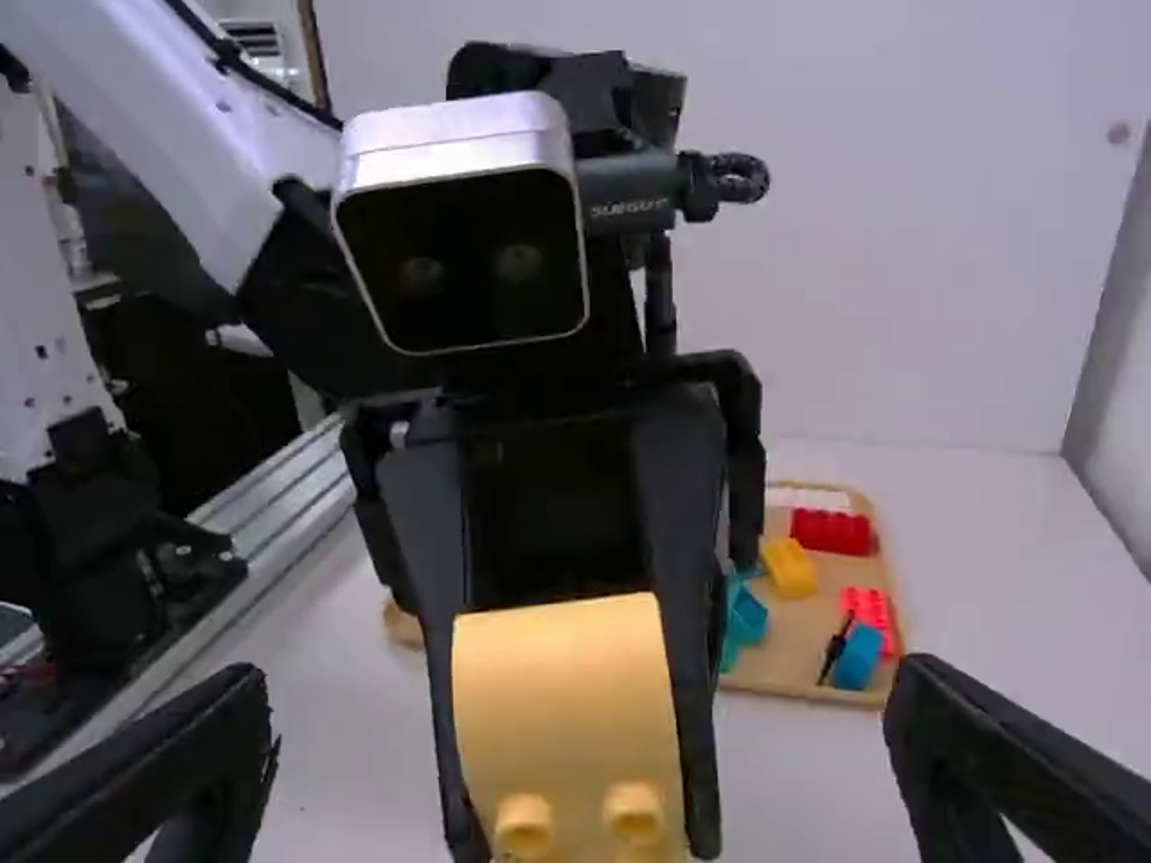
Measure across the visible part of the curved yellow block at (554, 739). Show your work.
True span: about 3.2 cm
Edge pixels: (459, 751), (675, 726)
Apparent span = sqrt((675 - 459)^2 + (751 - 726)^2) = 217 px
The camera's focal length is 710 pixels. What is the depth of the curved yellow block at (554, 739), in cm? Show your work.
Distance from the camera = focal length * true span / apparent span = 710 * 3.2 / 217 = 10.5 cm
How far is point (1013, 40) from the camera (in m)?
0.594
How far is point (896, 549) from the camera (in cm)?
59.6
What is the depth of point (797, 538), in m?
0.598
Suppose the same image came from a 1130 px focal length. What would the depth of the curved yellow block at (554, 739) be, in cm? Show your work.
Distance from the camera = focal length * true span / apparent span = 1130 * 3.2 / 217 = 16.7 cm
